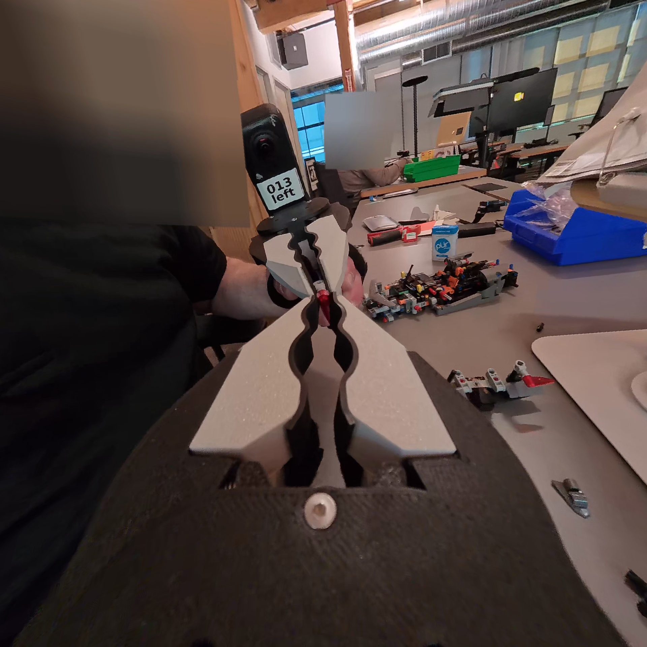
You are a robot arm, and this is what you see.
The image puts the spot at pixel 576,291 at a depth of 40.5 cm.
The image puts the part-built lego car chassis near 441,290 at a depth of 43.4 cm.
The z-distance from the camera to the spot at pixel 609,29 is 487.6 cm.
Going straight from the spot at pixel 295,289 to the part-built lego car chassis near 441,290 covers 33.7 cm.
Measured from the camera, the spot at pixel 174,398 is 24.8 cm away.
The z-distance from the camera to the spot at pixel 273,381 is 8.1 cm.
A string stretched from the spot at pixel 174,398 to the spot at pixel 273,381 would measure 21.2 cm.
Measured from the camera, the closer of the spot at pixel 295,289 and the spot at pixel 481,373 is the spot at pixel 295,289.
